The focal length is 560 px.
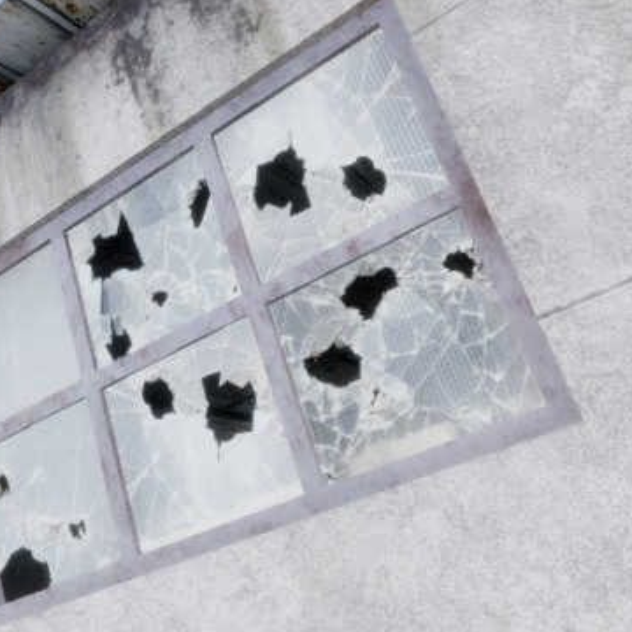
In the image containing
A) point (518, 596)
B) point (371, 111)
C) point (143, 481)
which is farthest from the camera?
point (143, 481)

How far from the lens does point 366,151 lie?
557cm

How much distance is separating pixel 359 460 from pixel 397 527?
17.5 metres

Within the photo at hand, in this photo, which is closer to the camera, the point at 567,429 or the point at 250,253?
the point at 567,429

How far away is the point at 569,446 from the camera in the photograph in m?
1.97

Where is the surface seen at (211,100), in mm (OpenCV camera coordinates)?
(-525, -1092, 2988)

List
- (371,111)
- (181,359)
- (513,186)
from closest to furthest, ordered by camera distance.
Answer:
(513,186)
(371,111)
(181,359)

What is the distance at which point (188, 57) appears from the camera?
3.11 meters

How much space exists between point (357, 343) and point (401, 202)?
6.92 metres

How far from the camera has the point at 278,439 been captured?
20.6 m

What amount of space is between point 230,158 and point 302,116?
782 millimetres

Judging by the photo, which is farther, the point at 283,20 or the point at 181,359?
the point at 181,359

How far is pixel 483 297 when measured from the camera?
13.8 meters

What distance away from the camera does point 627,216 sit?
202 cm

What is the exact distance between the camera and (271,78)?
9.58 feet

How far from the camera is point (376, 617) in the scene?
217cm

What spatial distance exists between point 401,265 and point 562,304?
29.7 feet

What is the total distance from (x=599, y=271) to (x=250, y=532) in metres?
1.85

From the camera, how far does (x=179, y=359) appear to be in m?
11.7

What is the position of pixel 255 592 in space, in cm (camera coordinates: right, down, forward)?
(-26, 122, 242)

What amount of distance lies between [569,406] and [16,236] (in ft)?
10.5

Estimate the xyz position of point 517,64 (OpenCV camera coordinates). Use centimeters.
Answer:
(82, -101, 231)

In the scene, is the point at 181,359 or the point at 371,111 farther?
the point at 181,359
